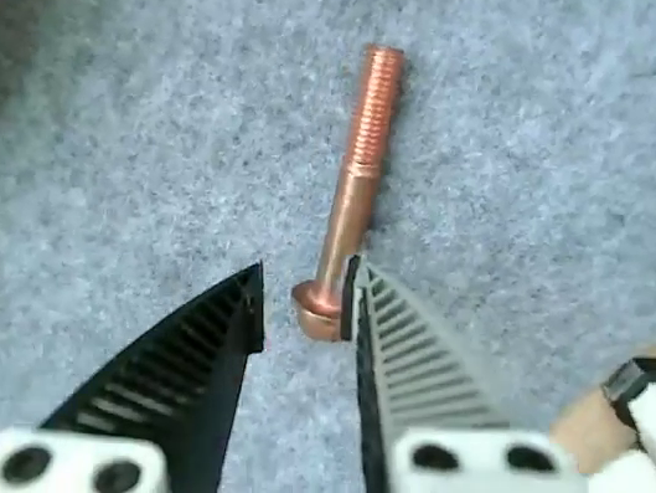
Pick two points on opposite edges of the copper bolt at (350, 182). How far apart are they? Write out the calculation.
Physical span ≈ 7.7 cm
Edge pixels: (310, 337), (386, 48)
Span in pixels = √((386 - 310)² + (337 - 48)²) = 299 px
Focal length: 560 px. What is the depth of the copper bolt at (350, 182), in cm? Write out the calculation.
Distance = focal length · physical span / span in pixels = 560 · 7.7 / 299 = 14.4 cm
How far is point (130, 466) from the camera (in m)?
0.071
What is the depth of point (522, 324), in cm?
15.8
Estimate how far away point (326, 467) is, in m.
0.182
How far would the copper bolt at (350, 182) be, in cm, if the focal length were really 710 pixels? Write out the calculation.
Distance = focal length · physical span / span in pixels = 710 · 7.7 / 299 = 18.3 cm
